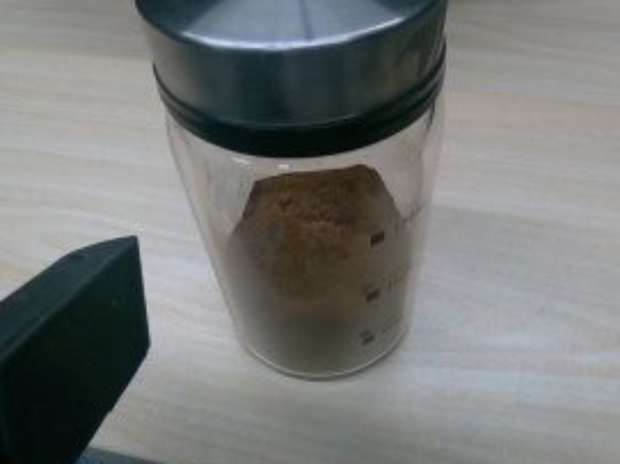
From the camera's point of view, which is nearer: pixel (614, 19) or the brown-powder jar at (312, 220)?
The brown-powder jar at (312, 220) is the nearer one.
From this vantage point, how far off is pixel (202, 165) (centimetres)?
Close to 8.7 centimetres.
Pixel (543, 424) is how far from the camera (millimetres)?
Roughly 133 millimetres from the viewpoint.
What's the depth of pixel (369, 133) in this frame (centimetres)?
Roughly 7.8 centimetres.
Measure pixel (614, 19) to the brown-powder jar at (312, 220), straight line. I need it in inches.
About 11.1 inches.
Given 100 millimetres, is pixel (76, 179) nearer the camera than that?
No.
